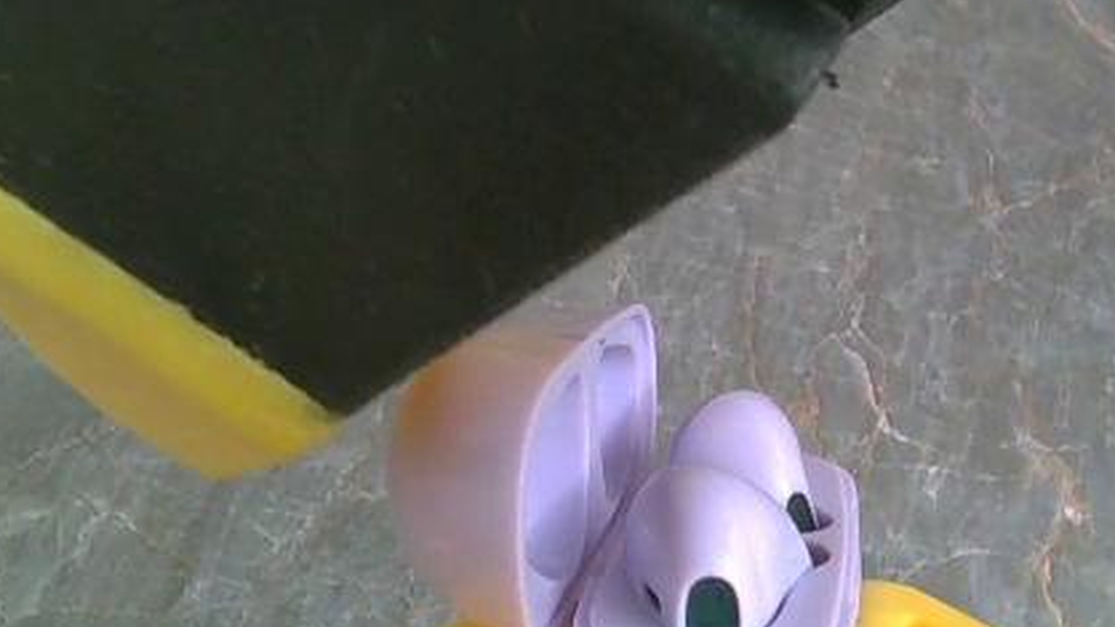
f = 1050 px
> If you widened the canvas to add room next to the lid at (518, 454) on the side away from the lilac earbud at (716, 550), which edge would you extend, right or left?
Left
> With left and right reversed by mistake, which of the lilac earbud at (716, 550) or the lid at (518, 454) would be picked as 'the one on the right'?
The lid
